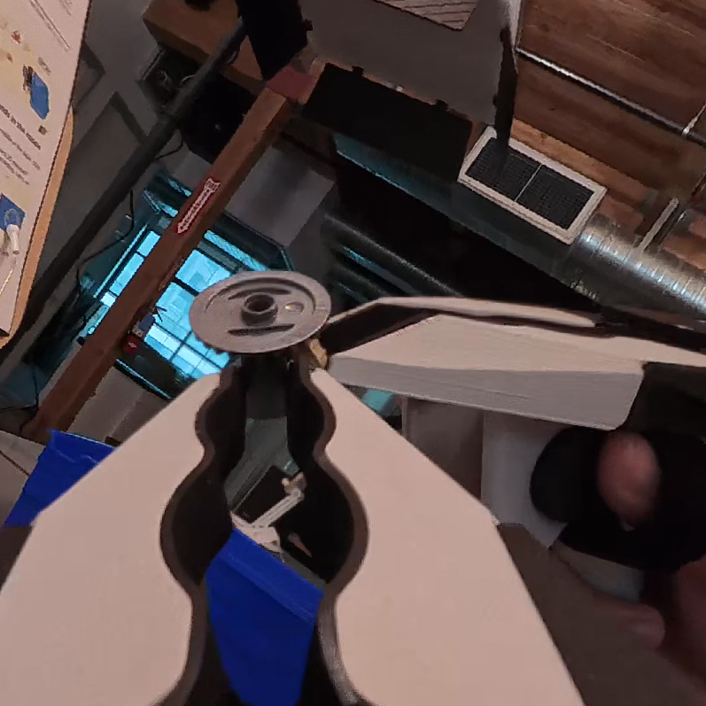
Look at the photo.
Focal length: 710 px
Query: need distance the grey toothed gear at pixel (261, 321) to the blue bin at pixel (251, 617)
Tell me briefly.
Result: About 393 mm, straight-line.
Query: Range to the blue bin at pixel (251, 617)? Tell me briefly.
Result: 479 mm or so.
Query: Let me know the depth of the grey toothed gear at pixel (261, 321). Tell me briefly.
Result: 142 mm.
Query: Estimate the distance between the camera and pixel (128, 581). Tell me briefly.
Result: 81 mm, roughly.
Query: please estimate depth for pixel (34, 565)
Tell me briefly.
Result: 82 mm.
